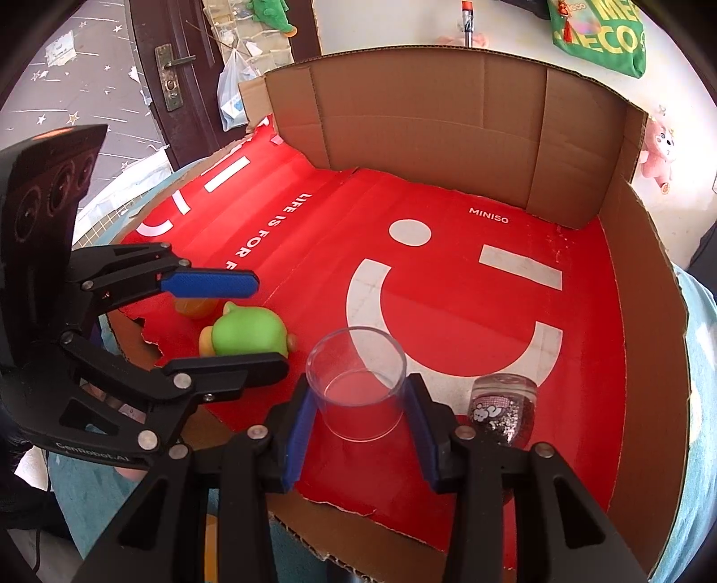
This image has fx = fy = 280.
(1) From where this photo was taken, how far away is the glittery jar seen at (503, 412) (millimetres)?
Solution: 89mm
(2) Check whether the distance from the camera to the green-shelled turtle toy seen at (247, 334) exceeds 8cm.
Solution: Yes
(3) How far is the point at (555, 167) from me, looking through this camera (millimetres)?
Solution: 155mm
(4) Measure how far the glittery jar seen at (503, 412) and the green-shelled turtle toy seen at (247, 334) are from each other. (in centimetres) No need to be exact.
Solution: 11cm
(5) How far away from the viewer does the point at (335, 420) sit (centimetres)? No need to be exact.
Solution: 11cm
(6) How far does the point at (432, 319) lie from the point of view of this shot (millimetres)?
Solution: 151mm
